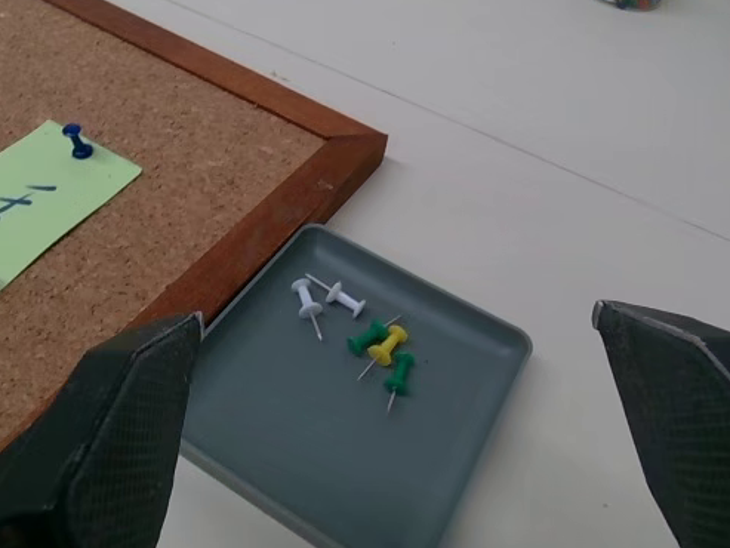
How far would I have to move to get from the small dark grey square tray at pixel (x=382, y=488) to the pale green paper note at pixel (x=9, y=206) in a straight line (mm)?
156 mm
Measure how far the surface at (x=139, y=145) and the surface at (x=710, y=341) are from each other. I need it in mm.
207 mm
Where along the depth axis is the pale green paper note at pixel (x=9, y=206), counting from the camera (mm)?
196 mm
